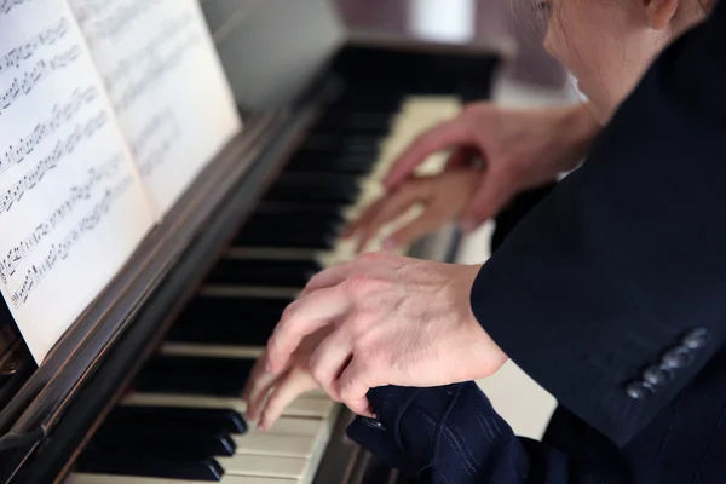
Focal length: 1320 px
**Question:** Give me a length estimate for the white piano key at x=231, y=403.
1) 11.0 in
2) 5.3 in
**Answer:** 2)

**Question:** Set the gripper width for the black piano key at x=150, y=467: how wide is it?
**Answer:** 0.4 in

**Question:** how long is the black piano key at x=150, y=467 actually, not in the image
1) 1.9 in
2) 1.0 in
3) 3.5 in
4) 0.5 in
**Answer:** 3)

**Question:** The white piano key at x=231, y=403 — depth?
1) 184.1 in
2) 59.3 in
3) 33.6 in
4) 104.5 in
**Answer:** 3)

